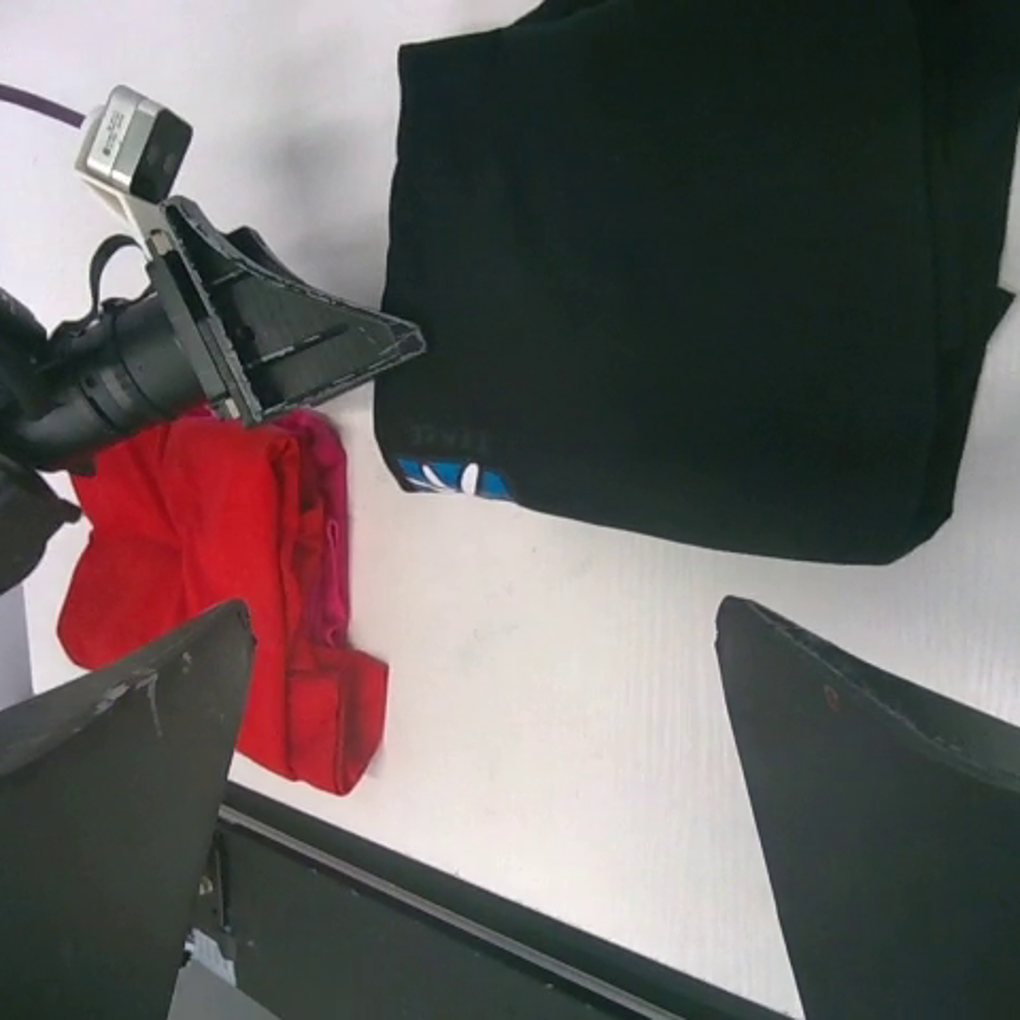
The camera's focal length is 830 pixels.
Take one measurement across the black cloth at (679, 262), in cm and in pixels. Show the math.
True size ≈ 25.0 cm
Endpoints: (391, 242), (998, 285)
Size in the image = √((998 − 391)² + (285 − 242)²) = 609 px
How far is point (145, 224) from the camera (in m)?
0.351
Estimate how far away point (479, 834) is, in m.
0.453
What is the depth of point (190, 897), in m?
0.120
